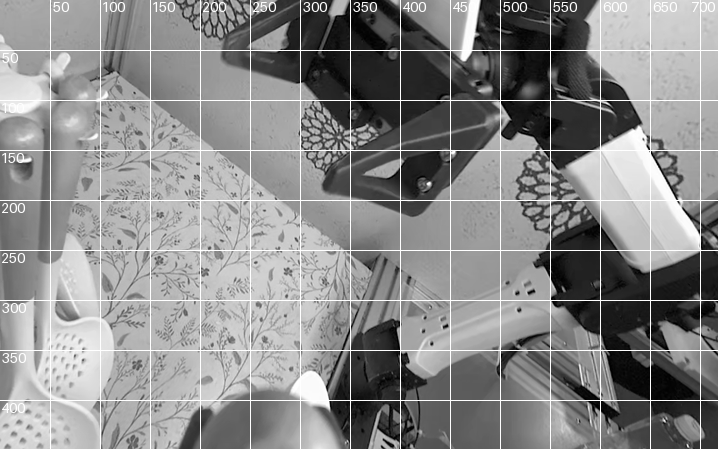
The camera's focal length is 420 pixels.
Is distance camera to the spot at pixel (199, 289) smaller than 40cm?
No.
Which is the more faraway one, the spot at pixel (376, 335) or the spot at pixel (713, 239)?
The spot at pixel (376, 335).
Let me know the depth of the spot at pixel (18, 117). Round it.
About 17cm.
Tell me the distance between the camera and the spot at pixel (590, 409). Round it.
About 102cm.
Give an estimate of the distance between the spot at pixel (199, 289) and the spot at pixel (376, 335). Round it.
About 28cm.
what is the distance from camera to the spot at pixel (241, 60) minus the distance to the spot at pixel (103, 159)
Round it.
About -44cm.
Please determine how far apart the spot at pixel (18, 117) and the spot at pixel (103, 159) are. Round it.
About 59cm.
